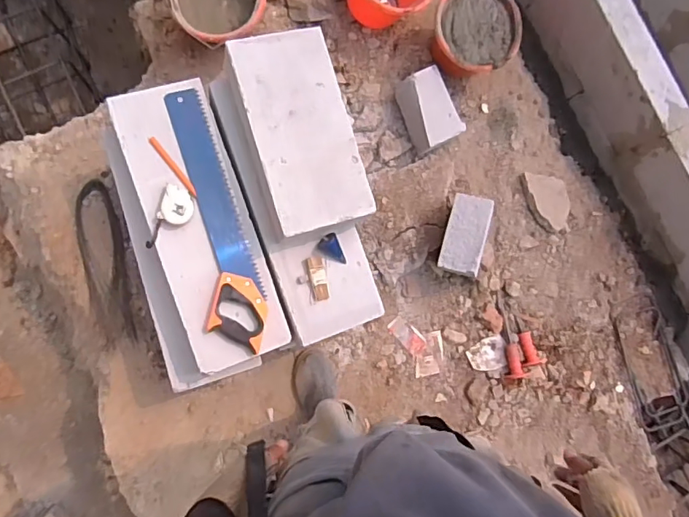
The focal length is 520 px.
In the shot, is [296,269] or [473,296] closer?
[296,269]

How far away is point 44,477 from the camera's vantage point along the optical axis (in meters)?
1.459

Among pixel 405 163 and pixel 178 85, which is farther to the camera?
pixel 405 163

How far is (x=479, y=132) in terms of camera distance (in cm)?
148.5

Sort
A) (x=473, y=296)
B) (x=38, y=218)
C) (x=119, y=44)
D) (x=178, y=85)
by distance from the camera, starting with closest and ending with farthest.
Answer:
(x=178, y=85) < (x=38, y=218) < (x=473, y=296) < (x=119, y=44)

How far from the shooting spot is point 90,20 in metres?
2.182

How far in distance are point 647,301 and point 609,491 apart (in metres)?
1.125

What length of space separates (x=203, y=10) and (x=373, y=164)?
59.1 centimetres

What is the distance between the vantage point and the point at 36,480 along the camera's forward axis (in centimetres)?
145.0

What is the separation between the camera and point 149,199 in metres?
1.020

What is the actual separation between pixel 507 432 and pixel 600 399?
11.99 inches

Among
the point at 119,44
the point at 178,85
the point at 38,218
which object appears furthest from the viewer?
the point at 119,44

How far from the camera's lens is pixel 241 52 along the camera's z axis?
3.260ft

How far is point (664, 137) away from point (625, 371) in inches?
26.47

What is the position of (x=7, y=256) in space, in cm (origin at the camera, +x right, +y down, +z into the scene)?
(-97.6, -0.7, 147.1)

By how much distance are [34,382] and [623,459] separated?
171.2cm

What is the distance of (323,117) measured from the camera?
1023 mm

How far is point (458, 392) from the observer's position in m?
1.459

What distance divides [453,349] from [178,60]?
1.092 metres

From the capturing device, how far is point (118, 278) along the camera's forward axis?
126.9 cm

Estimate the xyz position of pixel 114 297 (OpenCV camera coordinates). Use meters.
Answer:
(-0.570, 0.096, 1.262)

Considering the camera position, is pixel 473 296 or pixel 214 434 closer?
pixel 214 434

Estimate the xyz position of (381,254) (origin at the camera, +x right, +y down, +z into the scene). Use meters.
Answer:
(0.099, -0.011, 1.407)
